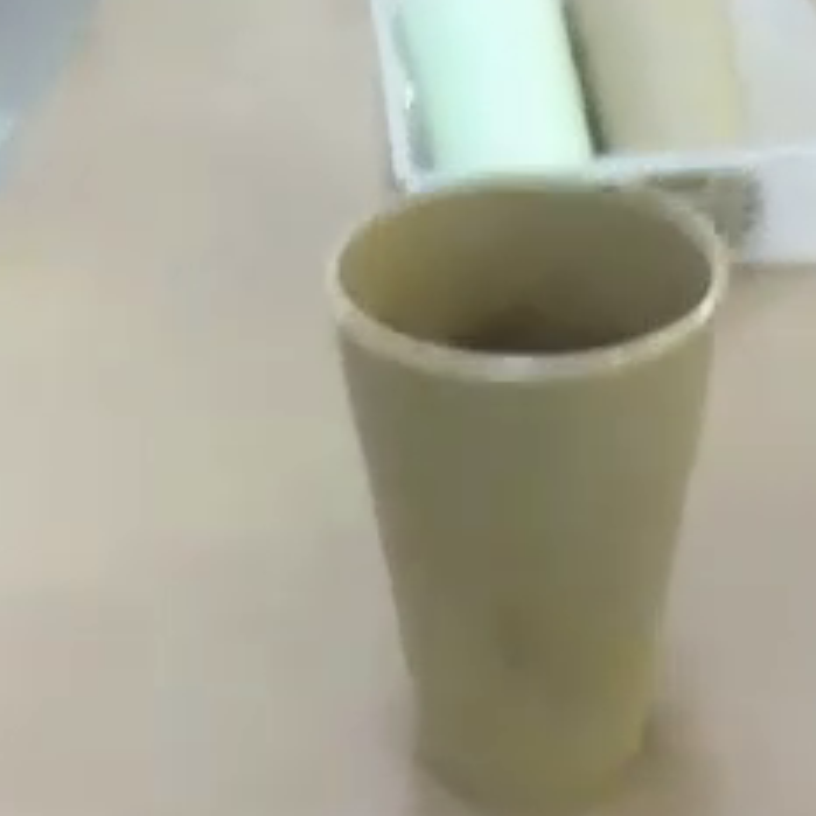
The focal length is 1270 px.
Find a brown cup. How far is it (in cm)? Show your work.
Pixel: (516, 320)
Edges: (530, 183), (530, 807)
Span in pixels = 807 - 183 = 624 px
Physical span ~ 16.6 cm
Depth = focal length * physical span / span in pixels = 1270 * 16.6 / 624 = 33.8 cm
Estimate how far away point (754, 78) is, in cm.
62.6
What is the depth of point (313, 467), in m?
0.464
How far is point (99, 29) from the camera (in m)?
0.862
